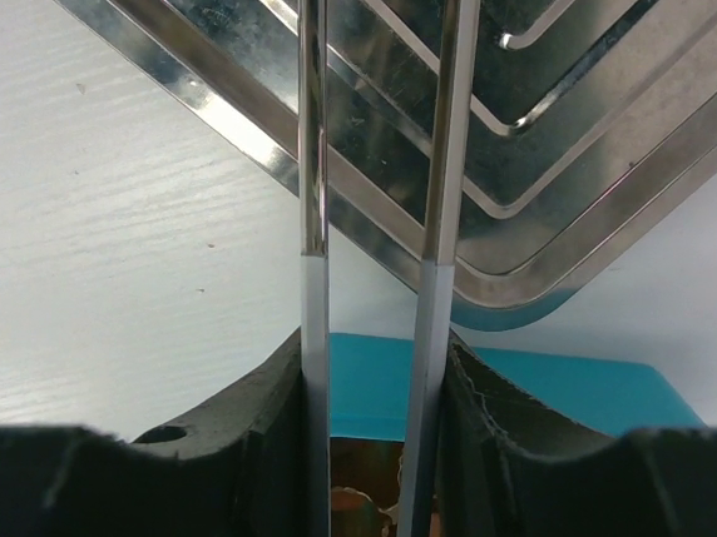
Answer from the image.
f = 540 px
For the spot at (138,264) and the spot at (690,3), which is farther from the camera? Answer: the spot at (138,264)
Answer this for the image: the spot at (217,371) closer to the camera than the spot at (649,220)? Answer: no
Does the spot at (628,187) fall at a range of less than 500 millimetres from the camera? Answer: yes
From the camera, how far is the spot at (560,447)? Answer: 66 millimetres
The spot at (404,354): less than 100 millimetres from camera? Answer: no
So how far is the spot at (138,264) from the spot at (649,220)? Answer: 204 millimetres
